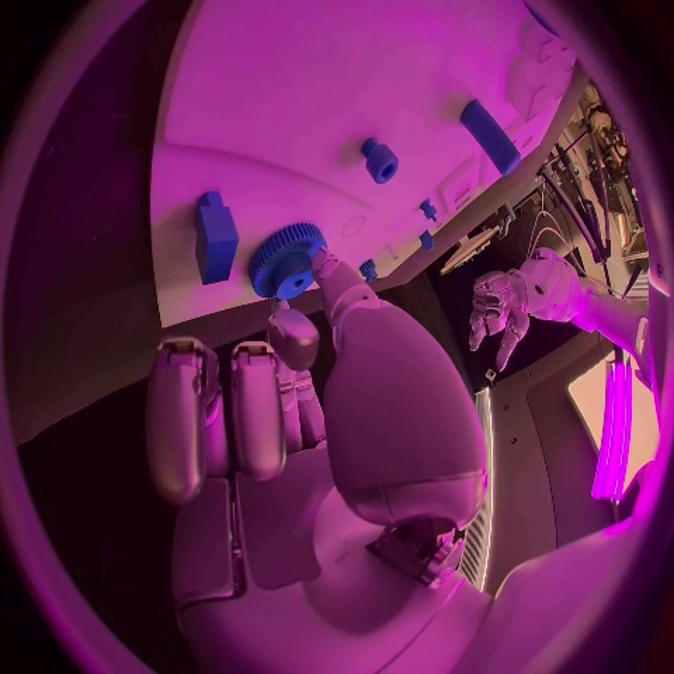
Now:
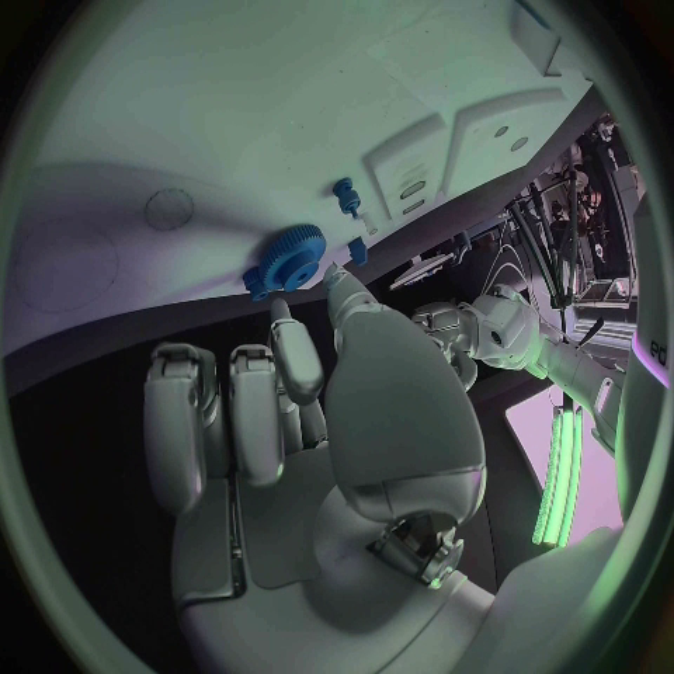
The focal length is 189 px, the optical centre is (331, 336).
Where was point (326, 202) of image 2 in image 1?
[414, 214]
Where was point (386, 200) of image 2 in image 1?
[447, 205]
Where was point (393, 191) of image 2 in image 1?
[451, 199]
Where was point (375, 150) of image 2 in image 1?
[442, 181]
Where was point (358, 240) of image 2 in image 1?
[426, 233]
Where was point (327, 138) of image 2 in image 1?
[423, 184]
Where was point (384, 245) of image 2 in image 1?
[441, 233]
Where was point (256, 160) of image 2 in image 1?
[394, 200]
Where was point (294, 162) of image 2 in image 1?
[408, 197]
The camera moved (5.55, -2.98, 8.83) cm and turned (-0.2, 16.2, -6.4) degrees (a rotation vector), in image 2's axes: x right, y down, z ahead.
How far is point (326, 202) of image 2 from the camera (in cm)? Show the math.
Match in image 1: (414, 214)
Lens distortion: too large to triangulate
Estimated depth ~ 12.1 cm
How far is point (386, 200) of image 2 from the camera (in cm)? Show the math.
Match in image 1: (447, 205)
Lens distortion: too large to triangulate
Estimated depth ~ 13.4 cm
